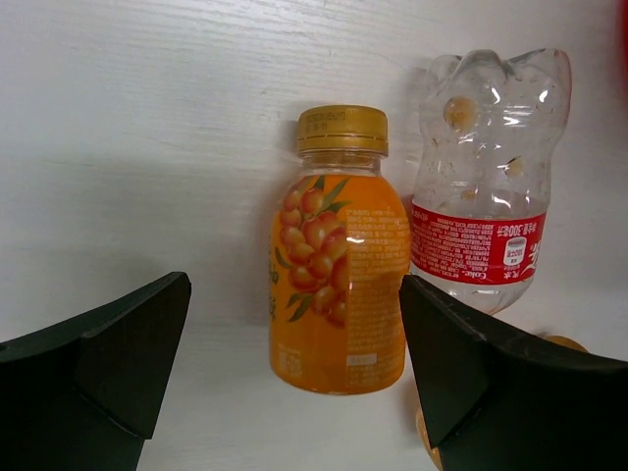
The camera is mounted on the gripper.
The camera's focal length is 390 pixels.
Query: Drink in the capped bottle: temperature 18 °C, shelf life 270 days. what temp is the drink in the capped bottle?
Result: 18 °C
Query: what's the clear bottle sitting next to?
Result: The clear bottle is next to the orange juice bottle.
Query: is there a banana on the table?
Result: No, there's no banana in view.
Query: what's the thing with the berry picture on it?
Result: a bottle of juice
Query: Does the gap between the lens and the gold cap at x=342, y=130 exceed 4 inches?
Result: Yes.
